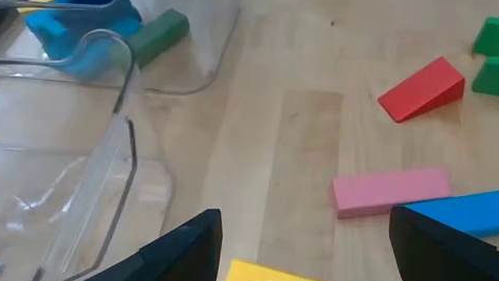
- If a cloth is pulled across the picture starting from the left edge, which gets covered first: the yellow arched block seen at (284,276) or the red wedge block seen at (422,88)?
- The yellow arched block.
- To move the view from the flat pink rectangular block seen at (388,191) over to the blue rectangular block seen at (466,211), should the frame pan right or left?
- Right.
- The gripper is over the yellow arched block seen at (284,276) and must go to the blue rectangular block seen at (466,211). Which way across the image should it move, right or left?
- Right.
- For a time-of-flight sensor at the lens, would the yellow arched block seen at (284,276) or the red wedge block seen at (422,88) return its echo later? Answer the yellow arched block seen at (284,276) or the red wedge block seen at (422,88).
- The red wedge block.
- Is it false that the red wedge block seen at (422,88) sits right of the photo's centre?
- No.
- Does `assert z(the yellow arched block seen at (284,276)) <= z(the red wedge block seen at (422,88))` pass, with z the distance along the camera's optical axis?
- Yes.
